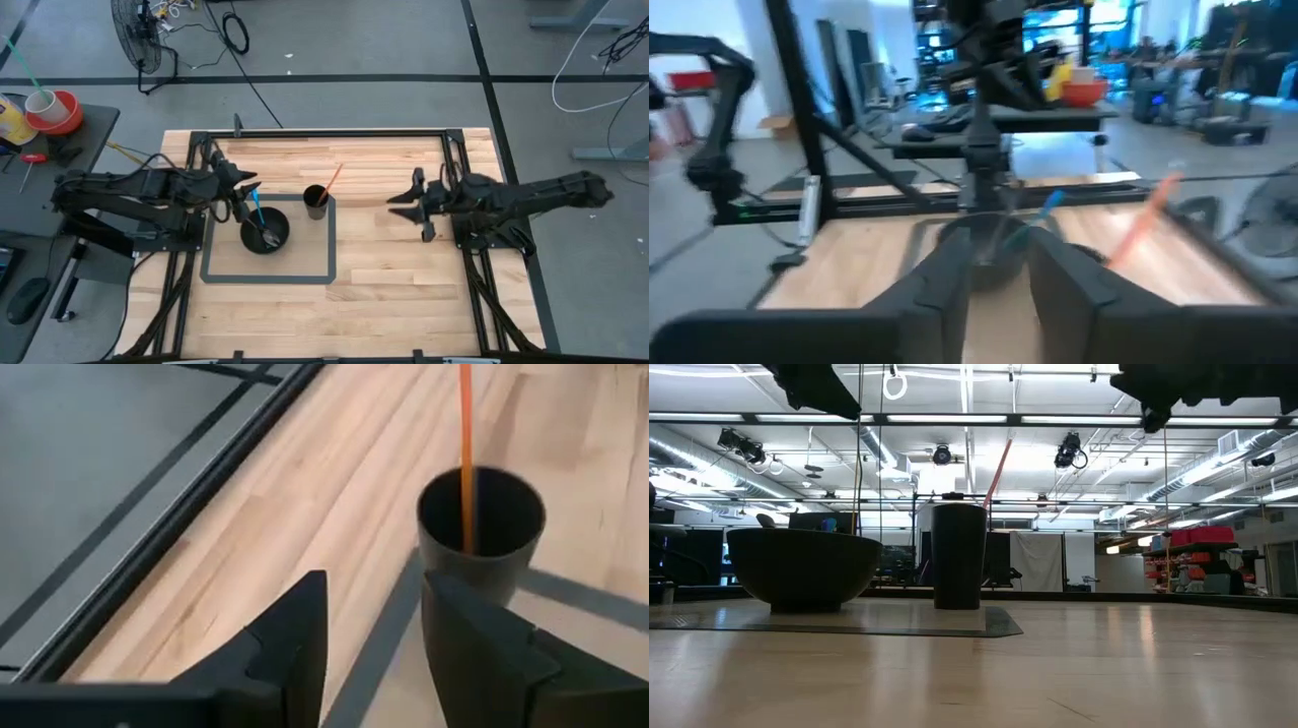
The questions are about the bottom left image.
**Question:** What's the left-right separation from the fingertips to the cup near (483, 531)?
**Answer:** 9.4 centimeters right, more or less.

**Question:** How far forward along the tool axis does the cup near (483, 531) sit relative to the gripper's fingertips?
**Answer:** Looks like 21.0 centimeters.

